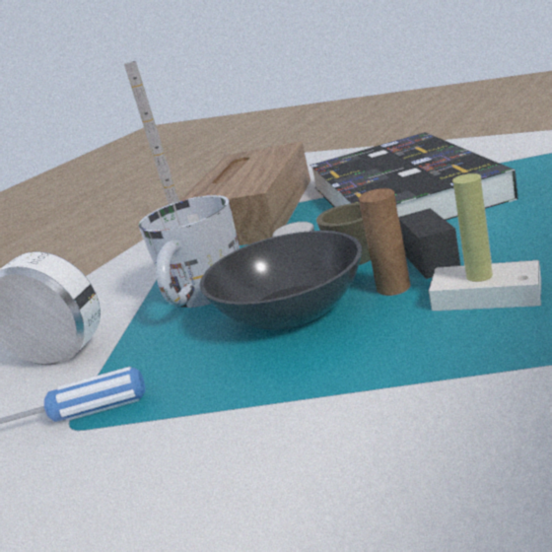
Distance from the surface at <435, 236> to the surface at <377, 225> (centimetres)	5.1
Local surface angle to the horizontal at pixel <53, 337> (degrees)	90
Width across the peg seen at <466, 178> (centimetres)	1.7
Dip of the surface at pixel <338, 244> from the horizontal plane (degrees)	67
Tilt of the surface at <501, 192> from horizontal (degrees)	90
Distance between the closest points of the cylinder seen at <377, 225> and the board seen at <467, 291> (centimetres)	2.1
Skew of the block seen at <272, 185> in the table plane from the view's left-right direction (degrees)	77
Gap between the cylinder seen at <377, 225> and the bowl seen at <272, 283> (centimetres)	0.5
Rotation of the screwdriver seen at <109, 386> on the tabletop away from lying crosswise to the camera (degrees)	8
